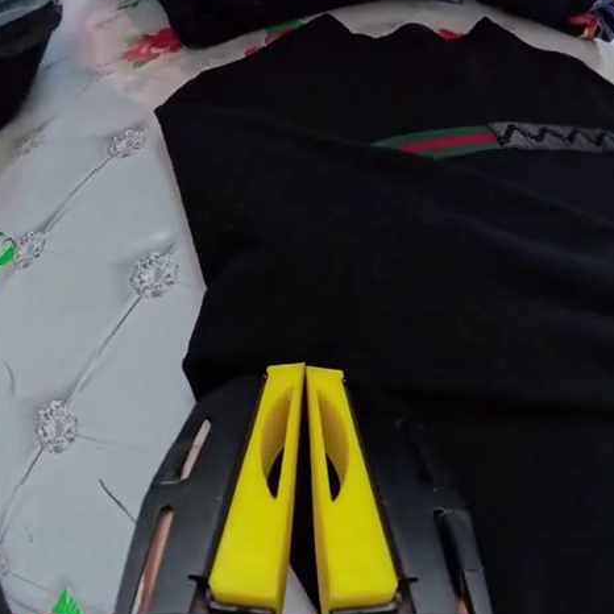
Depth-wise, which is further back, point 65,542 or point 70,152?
Between point 65,542 and point 70,152, the object deeper in the scene is point 70,152.

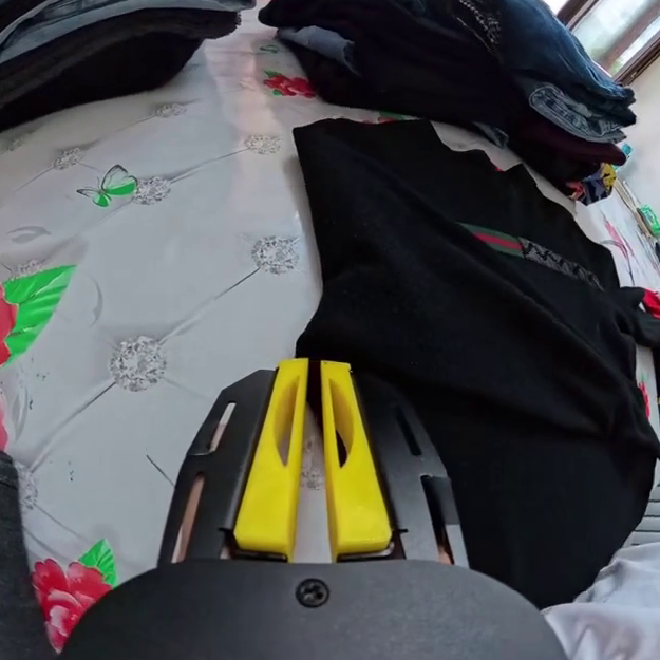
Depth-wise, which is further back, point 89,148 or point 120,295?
Between point 89,148 and point 120,295, the object deeper in the scene is point 89,148.

